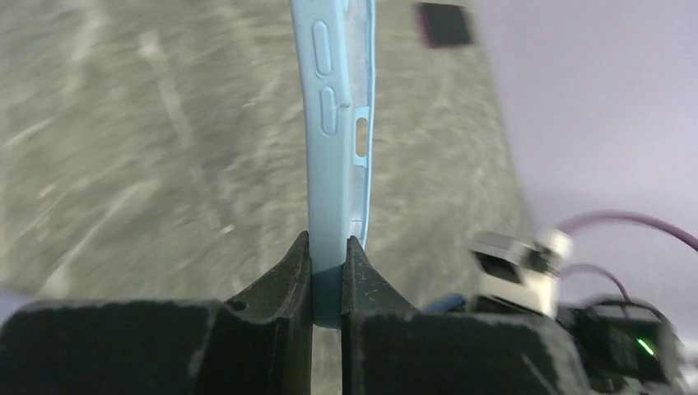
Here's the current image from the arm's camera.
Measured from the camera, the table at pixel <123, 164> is 0.27 m away.
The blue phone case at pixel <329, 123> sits 0.10 m from the camera.
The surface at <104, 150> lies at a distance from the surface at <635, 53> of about 0.73 m.
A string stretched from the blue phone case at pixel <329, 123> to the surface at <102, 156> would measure 0.24 m.
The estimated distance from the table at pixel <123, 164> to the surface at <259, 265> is 0.14 m.
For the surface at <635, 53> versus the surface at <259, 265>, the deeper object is the surface at <635, 53>.
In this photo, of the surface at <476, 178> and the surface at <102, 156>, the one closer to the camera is the surface at <102, 156>.
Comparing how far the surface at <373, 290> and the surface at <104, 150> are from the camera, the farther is the surface at <104, 150>.
